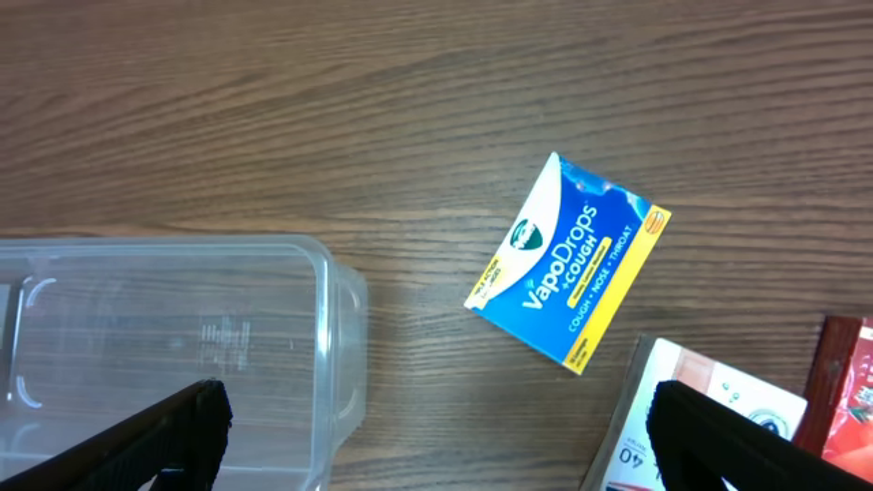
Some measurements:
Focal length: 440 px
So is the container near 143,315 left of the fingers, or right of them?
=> left
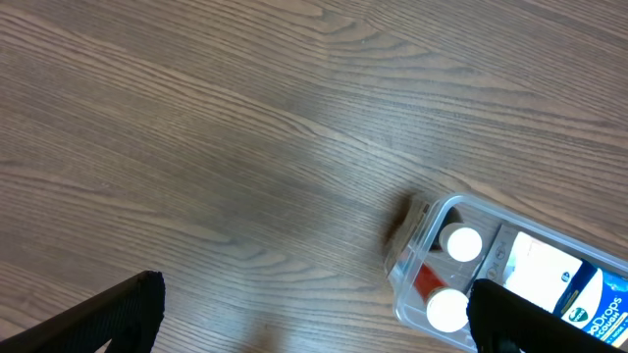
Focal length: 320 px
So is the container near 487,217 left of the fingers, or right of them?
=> right
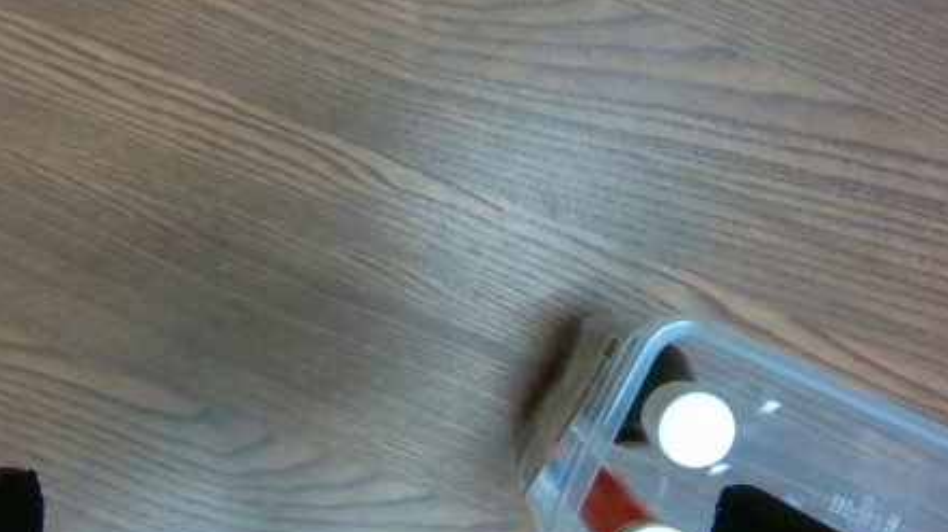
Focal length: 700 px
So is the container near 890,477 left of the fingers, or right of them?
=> right
